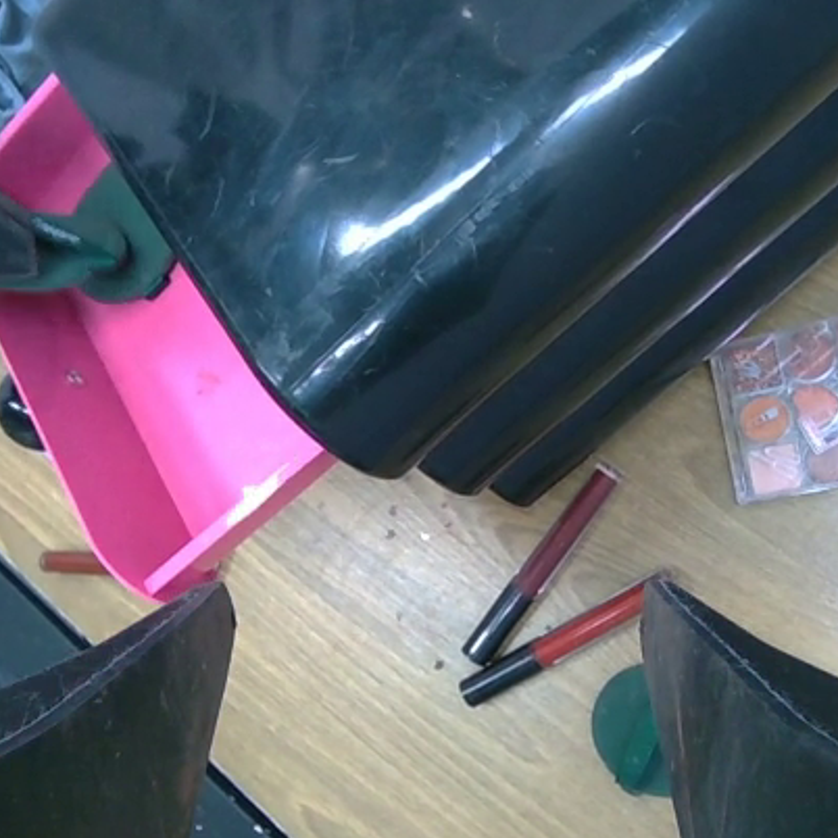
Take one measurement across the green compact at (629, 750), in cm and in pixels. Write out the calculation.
Real size ≈ 4.7 cm
Opposite edges: (613, 678), (639, 794)
Apparent size = sqrt((639 - 613)^2 + (794 - 678)^2) = 119 px
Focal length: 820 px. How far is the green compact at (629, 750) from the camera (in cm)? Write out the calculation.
Depth = focal length * real size / apparent size = 820 * 4.7 / 119 = 32.4 cm
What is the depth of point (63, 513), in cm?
47.6
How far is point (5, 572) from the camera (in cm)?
49.3
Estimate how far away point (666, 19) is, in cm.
17.4
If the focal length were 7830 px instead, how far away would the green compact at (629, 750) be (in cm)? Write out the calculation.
Depth = focal length * real size / apparent size = 7830 * 4.7 / 119 = 309.3 cm
